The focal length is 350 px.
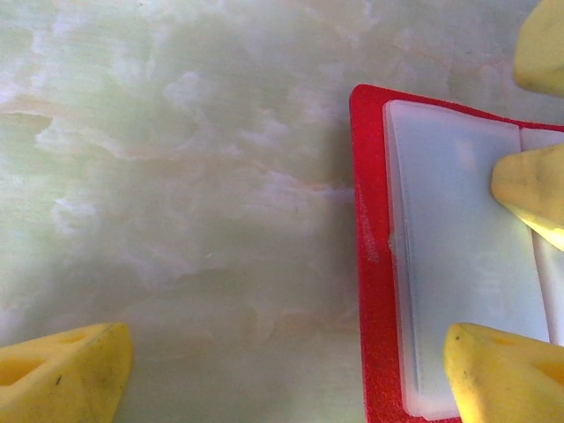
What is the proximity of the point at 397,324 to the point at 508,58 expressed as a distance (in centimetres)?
13.2

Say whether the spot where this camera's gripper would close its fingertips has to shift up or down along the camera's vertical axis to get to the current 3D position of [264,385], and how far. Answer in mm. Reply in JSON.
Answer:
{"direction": "down", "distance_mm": 21}

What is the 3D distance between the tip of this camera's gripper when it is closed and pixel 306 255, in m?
0.024

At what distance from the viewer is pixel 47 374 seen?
2.51 inches

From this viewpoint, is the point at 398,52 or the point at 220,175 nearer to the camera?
the point at 220,175

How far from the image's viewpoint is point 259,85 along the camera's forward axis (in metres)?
0.123

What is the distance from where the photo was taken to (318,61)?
13.1 centimetres

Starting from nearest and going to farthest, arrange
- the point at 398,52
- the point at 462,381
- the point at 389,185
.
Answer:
the point at 462,381
the point at 389,185
the point at 398,52

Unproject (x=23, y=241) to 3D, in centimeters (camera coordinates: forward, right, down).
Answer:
(9.6, -7.3, 0.9)

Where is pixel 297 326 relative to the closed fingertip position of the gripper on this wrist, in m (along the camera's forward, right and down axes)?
(0.011, 0.004, 0.006)

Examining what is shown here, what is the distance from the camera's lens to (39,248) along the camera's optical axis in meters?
0.097

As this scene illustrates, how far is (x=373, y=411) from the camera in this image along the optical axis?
0.096 meters

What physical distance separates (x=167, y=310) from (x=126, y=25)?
0.316ft

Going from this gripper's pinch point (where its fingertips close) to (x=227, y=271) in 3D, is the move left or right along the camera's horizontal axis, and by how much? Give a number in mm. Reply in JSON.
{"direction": "left", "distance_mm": 18}

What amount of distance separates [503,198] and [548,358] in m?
0.062

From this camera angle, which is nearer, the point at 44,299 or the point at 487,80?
the point at 44,299

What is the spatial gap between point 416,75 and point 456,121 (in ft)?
0.100

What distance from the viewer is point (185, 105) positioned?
0.116 meters

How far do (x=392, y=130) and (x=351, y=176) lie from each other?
0.021 meters

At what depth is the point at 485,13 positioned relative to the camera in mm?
156

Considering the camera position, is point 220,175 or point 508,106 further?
point 508,106

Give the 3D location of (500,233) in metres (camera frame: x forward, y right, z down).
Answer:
(0.117, 0.074, 0.008)

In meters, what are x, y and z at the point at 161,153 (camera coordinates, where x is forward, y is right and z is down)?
(0.110, -0.038, -0.018)

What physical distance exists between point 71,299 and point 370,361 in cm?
8.5

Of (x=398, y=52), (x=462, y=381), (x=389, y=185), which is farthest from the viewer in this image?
(x=398, y=52)

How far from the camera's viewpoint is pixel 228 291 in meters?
0.105

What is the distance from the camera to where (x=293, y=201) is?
0.116m
